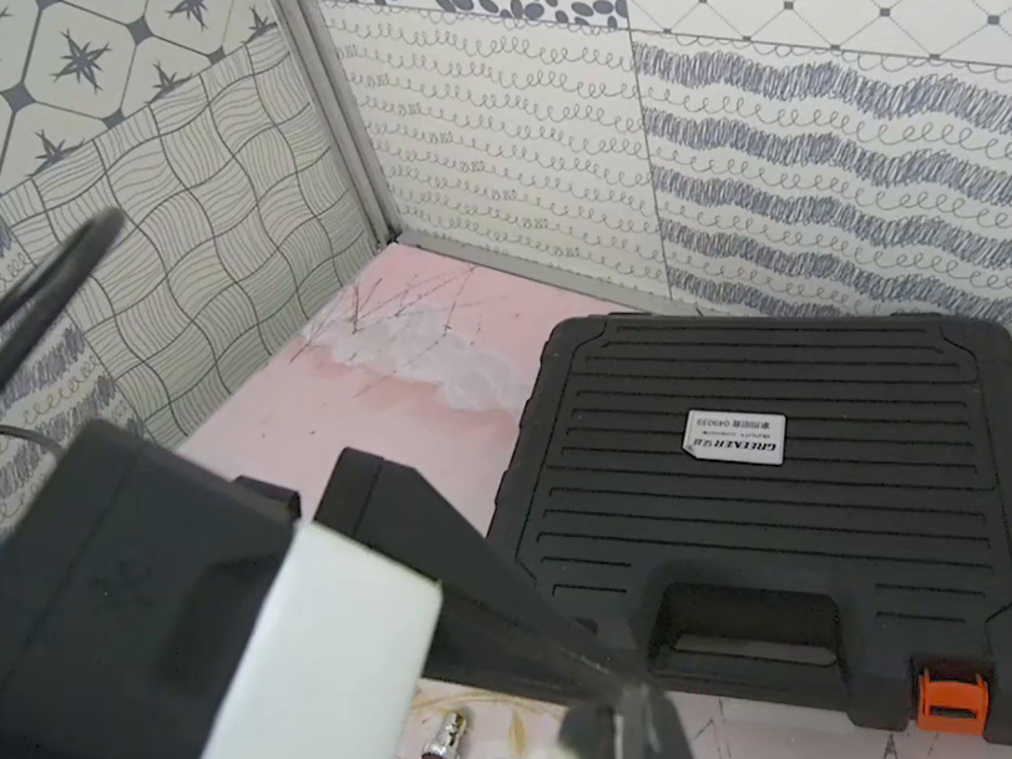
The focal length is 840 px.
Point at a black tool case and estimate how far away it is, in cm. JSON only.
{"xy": [859, 565], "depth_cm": 50.7}
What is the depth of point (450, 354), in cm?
83.1
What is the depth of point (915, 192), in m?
0.634
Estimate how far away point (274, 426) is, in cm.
79.8
